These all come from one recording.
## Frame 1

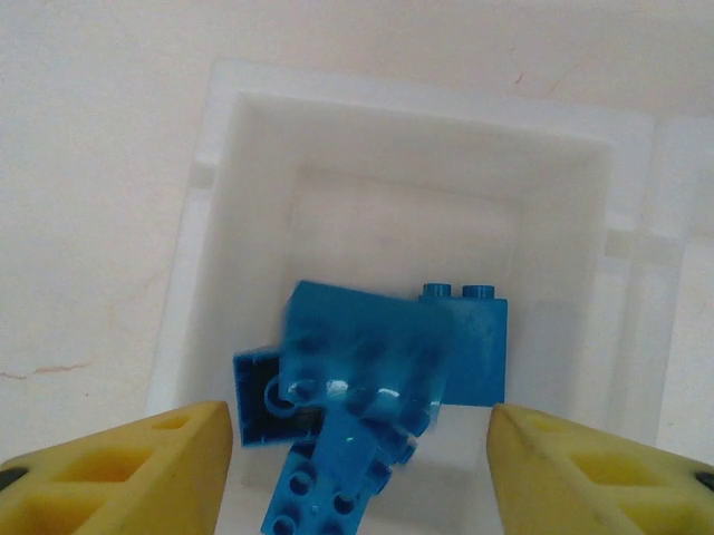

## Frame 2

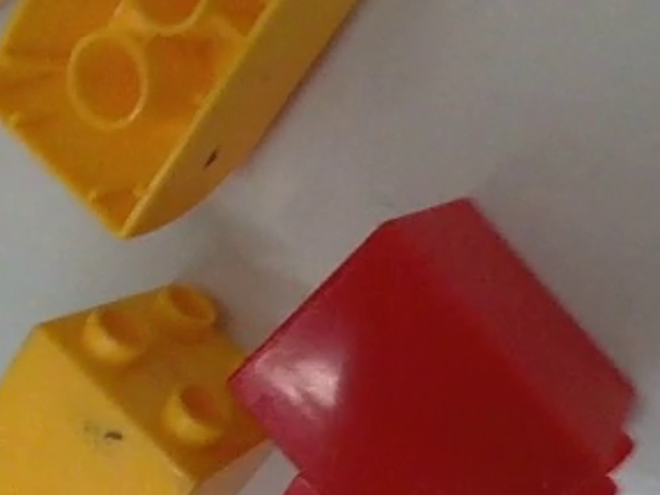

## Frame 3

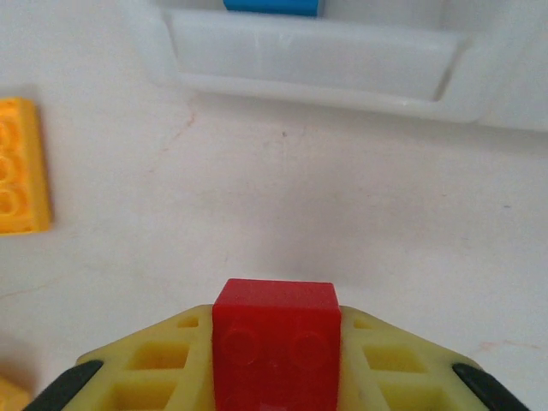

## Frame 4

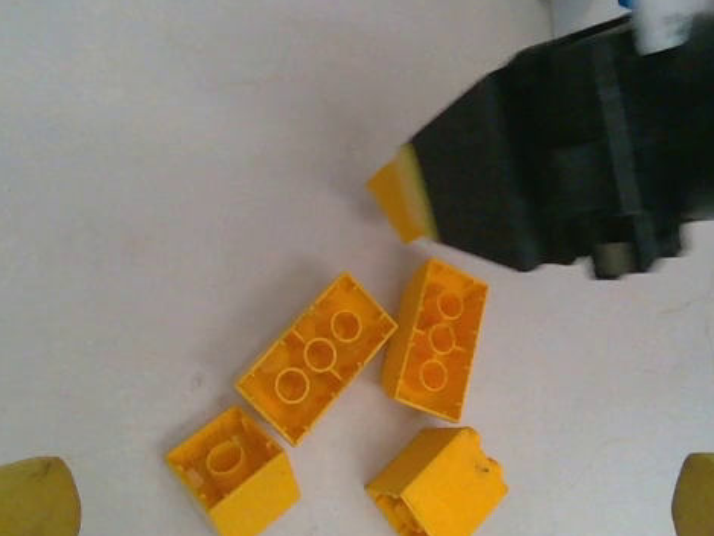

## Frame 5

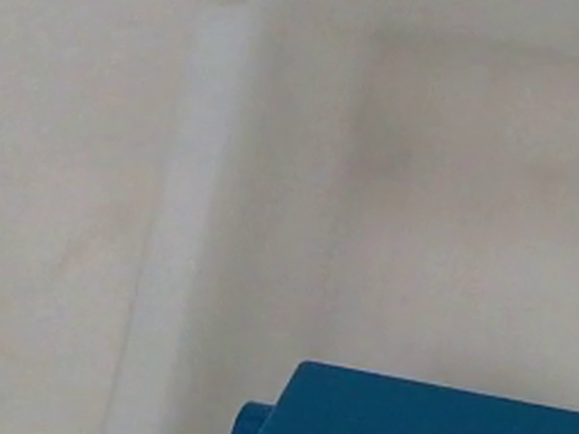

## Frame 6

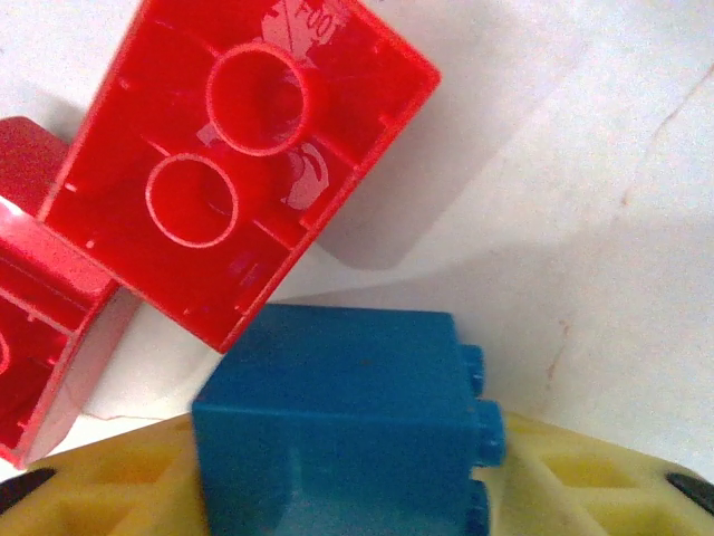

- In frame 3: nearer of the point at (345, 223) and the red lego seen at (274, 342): the red lego seen at (274, 342)
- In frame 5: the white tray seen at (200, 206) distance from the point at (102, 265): 90 mm
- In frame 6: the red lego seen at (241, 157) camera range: 57 mm
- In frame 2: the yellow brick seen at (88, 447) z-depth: 129 mm
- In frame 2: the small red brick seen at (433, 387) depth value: 105 mm
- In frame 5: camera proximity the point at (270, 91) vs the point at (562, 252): the point at (270, 91)
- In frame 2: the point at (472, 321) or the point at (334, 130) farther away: the point at (334, 130)
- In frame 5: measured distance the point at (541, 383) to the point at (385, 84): 73 mm
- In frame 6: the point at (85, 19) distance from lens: 71 mm
